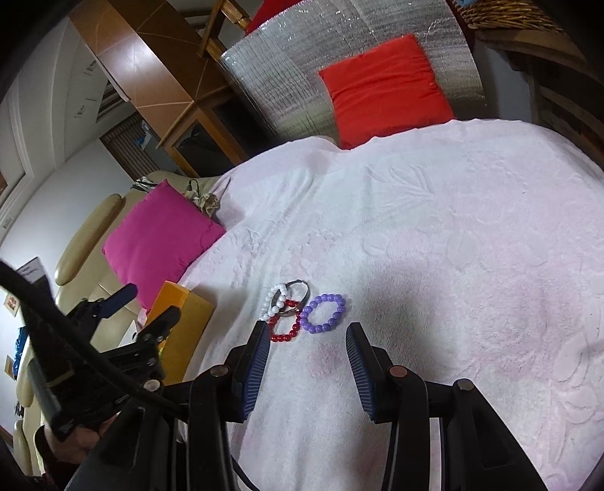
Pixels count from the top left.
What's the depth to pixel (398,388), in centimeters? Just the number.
6.6
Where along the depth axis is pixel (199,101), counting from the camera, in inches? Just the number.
29.0
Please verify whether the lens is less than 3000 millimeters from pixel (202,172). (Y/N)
Y.
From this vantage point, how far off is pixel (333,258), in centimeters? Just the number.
32.9
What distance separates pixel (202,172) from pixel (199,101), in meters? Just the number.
0.421
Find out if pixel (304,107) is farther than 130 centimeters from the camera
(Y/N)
N.
